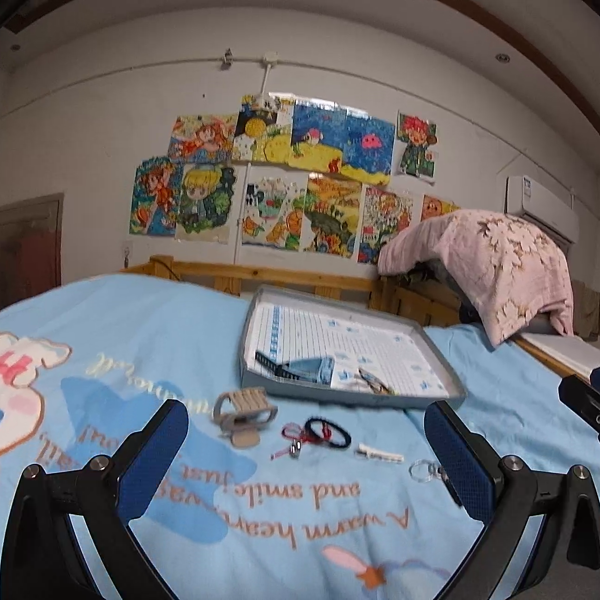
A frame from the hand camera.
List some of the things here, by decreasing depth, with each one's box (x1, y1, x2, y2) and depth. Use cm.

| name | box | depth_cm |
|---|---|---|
| colorful children's drawing | [421, 195, 460, 221] | 128.9 |
| colorful children's drawing | [358, 186, 413, 264] | 127.2 |
| colorful children's drawing | [302, 174, 362, 258] | 122.8 |
| colorful children's drawing | [242, 178, 306, 251] | 119.9 |
| colorful children's drawing | [397, 113, 438, 180] | 119.9 |
| colorful children's drawing | [341, 112, 395, 186] | 115.8 |
| colorful children's drawing | [176, 165, 236, 243] | 112.0 |
| colorful children's drawing | [288, 99, 347, 173] | 111.2 |
| colorful children's drawing | [130, 156, 182, 236] | 109.8 |
| colorful children's drawing | [232, 94, 294, 163] | 106.8 |
| colorful children's drawing | [168, 114, 237, 163] | 103.9 |
| pink floral cloth | [378, 210, 573, 346] | 57.3 |
| gray storage box lid | [240, 286, 466, 409] | 53.5 |
| beige hair claw clip | [213, 387, 278, 449] | 26.7 |
| metal key ring | [408, 459, 441, 483] | 25.7 |

